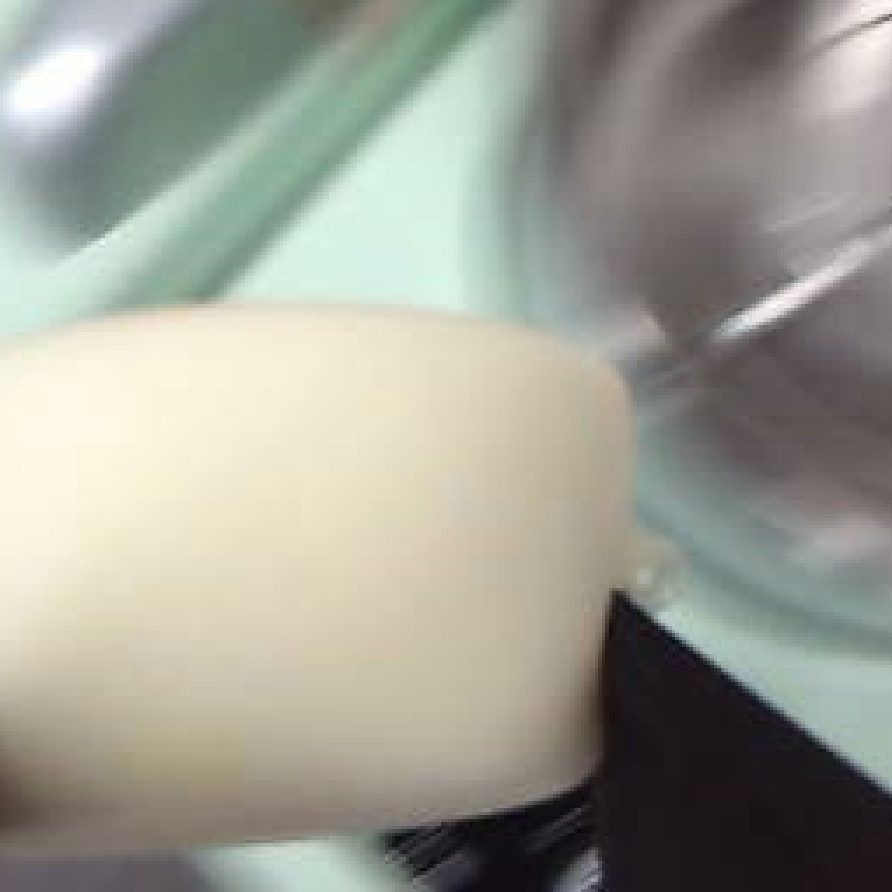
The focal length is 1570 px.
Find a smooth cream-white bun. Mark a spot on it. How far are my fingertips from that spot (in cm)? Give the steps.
Where the fingertips would meet: pixel (285, 650), depth ≈ 12.3 cm
Smooth cream-white bun: pixel (257, 571), depth ≈ 11.1 cm
Ahead = object depth - fingertip depth = 11.1 - 12.3 = -1.2 cm
Right of the fingertips ≈ -0.2 cm
Down from the fingertips ≈ -0.8 cm
Total distance = √(ahead² + right² + down²) = √((-1.2)² + (-0.2)² + (-0.8)²) = 1.5 cm
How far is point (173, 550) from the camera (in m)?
0.111
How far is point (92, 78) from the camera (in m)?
0.245
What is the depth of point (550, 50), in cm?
22.8
